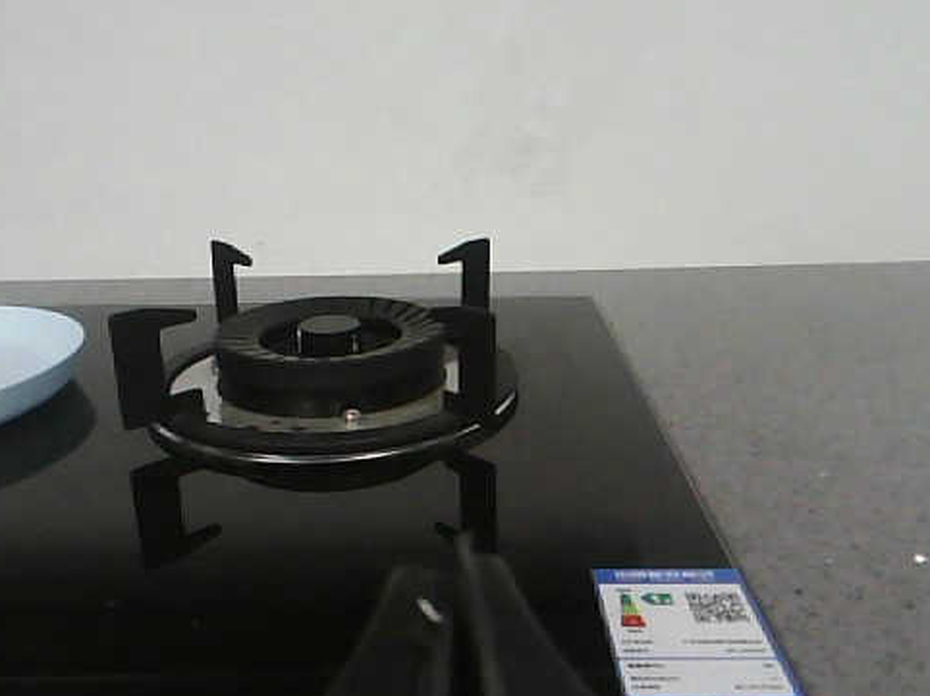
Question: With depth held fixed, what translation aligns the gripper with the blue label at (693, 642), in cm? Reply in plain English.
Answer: Depth aside, aligning with the blue label at (693, 642) needs a move of 6.8 cm right and 9.0 cm down.

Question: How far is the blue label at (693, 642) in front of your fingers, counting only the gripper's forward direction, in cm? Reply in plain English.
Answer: Along the gripper's pointing direction, the blue label at (693, 642) lies ahead of the fingertips by 12.3 cm.

